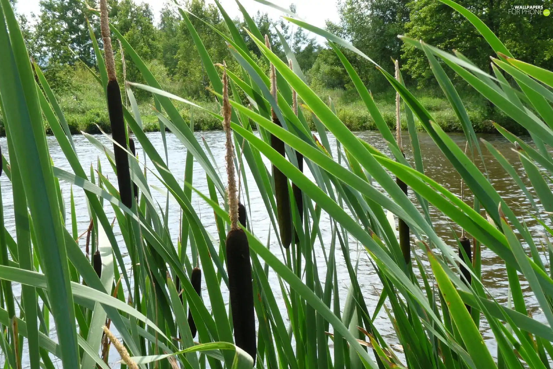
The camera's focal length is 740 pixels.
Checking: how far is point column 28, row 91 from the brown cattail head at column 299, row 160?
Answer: About 42.6 centimeters.
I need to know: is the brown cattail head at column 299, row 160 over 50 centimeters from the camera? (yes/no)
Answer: Yes.
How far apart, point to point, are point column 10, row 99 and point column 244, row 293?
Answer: About 43.7 centimeters.
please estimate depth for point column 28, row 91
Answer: About 105.6 centimeters.
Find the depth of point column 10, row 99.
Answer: About 105.4 centimeters.
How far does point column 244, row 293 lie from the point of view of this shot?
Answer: About 108.7 centimeters.
